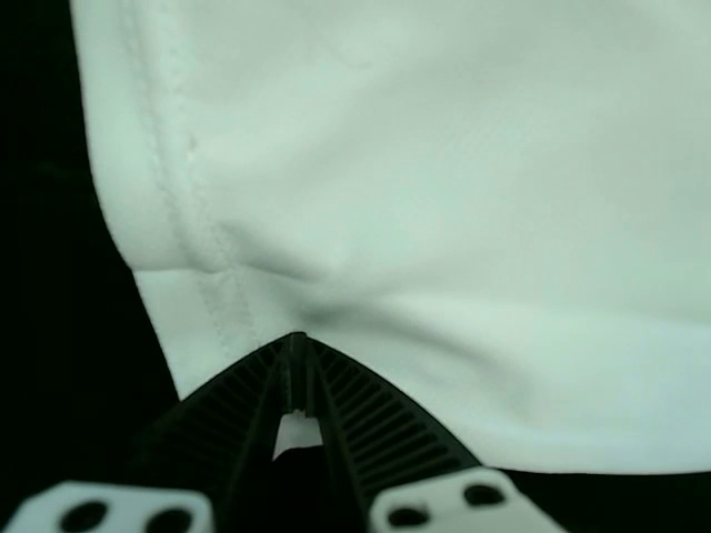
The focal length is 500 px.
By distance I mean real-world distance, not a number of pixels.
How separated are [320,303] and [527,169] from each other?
2.81 inches

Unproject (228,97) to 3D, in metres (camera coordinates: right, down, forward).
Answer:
(-0.031, -0.044, 0.138)

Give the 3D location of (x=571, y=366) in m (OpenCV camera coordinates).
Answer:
(0.069, 0.033, 0.153)

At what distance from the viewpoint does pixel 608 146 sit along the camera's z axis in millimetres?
147

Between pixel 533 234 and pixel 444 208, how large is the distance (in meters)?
0.028

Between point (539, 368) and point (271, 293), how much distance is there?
0.083 meters

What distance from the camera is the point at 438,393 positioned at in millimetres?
155

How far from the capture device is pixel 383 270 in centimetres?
14.4

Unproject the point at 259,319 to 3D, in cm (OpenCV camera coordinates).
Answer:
(-2.5, 1.8, 14.9)

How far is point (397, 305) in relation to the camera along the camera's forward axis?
146 mm

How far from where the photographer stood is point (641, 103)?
145 millimetres

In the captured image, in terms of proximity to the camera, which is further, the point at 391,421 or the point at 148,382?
the point at 148,382

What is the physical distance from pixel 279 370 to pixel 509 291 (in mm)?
73

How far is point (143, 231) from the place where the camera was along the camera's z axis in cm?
14.0

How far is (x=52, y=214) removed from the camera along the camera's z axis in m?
0.137

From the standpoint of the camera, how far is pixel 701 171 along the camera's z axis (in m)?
0.148

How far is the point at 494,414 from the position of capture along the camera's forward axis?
156mm

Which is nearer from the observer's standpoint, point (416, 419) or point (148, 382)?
point (416, 419)

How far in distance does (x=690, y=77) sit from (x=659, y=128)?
0.016m

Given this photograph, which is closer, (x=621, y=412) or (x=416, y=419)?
(x=416, y=419)

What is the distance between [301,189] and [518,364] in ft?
0.271
